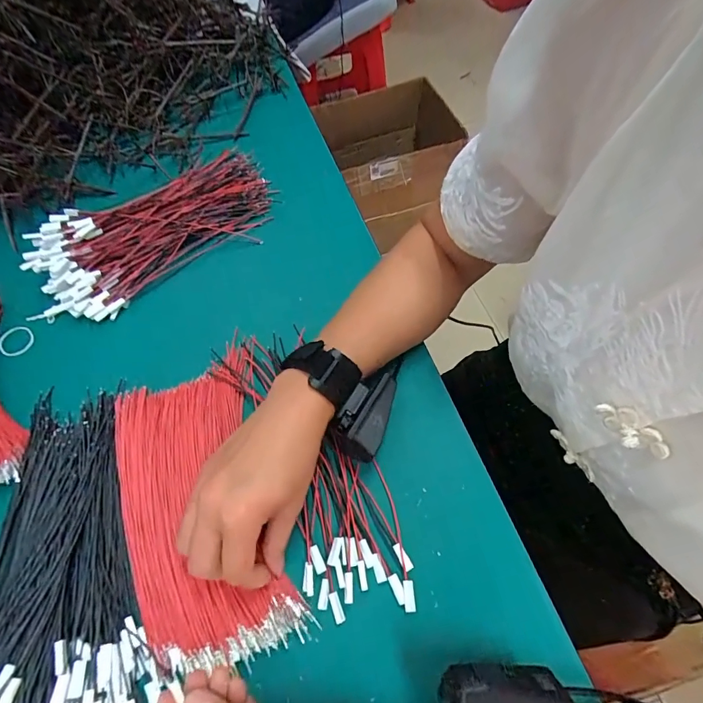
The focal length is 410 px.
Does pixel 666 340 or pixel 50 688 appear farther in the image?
pixel 50 688

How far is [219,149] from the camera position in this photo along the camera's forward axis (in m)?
0.528

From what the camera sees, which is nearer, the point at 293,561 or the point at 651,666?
the point at 293,561

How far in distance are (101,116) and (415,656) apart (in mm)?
658

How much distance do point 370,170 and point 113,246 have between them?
0.824 metres

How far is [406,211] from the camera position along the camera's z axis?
4.137 feet

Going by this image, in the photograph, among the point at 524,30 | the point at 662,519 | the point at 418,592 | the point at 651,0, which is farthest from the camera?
the point at 418,592

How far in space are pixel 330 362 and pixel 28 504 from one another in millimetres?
271

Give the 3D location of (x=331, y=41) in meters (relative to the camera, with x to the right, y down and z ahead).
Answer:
(-0.058, -0.890, 1.180)

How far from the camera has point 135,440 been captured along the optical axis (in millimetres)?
358

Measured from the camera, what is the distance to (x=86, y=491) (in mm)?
334

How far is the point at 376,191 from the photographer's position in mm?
1176

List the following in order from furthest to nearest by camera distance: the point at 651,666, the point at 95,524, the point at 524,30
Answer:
the point at 651,666 → the point at 95,524 → the point at 524,30

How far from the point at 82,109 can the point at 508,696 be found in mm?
699

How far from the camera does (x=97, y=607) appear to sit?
29.6 centimetres

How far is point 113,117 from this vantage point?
52.0cm

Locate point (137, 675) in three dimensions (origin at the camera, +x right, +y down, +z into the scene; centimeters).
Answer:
(-14.7, 22.2, 28.2)

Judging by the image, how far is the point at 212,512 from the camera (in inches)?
10.14

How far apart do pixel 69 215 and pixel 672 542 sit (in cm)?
60.1

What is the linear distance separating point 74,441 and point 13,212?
0.323m

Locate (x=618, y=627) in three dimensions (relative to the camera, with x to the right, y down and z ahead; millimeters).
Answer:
(268, 276, 411)

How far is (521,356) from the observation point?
339mm

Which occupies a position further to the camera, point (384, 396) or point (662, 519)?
point (384, 396)
